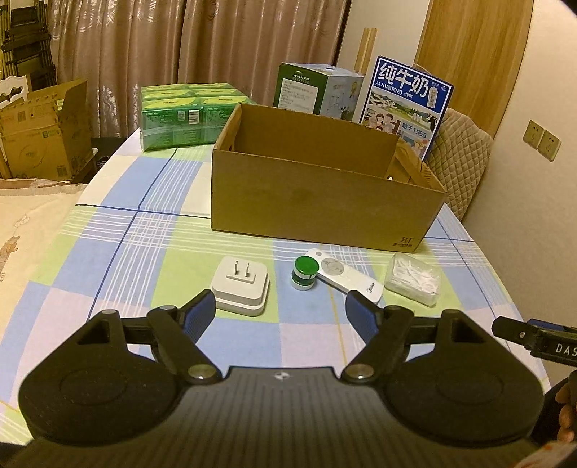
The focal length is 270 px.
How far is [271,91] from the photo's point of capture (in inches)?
55.17

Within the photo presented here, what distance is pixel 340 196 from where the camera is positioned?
0.34 m

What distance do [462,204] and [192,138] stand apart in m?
1.00

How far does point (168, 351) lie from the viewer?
67 mm

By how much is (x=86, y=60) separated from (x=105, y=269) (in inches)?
64.98

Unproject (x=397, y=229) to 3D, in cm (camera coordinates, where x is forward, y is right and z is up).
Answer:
(38.3, 17.5, 0.1)

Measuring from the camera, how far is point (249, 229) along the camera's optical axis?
15.02 inches

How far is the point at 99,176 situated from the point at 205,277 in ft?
1.06

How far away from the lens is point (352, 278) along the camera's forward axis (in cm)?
34.0

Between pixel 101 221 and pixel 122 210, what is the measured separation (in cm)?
4.1

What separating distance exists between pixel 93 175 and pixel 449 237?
1530 millimetres

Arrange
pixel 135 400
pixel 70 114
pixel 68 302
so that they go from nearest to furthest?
pixel 135 400 < pixel 68 302 < pixel 70 114

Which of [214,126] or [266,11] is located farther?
[266,11]

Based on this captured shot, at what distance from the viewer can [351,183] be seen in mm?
328

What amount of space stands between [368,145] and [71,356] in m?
0.55

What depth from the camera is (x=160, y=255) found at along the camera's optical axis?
1.078 feet

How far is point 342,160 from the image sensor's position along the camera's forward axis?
53.4 centimetres

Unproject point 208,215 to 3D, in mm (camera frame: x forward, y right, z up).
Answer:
(406, -113, 22)

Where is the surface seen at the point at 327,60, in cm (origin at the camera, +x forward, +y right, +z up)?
(130.9, 26.1, 97.0)

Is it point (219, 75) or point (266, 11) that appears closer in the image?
point (266, 11)

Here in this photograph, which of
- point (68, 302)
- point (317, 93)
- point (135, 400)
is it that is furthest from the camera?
point (317, 93)

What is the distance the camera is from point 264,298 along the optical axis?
294 mm
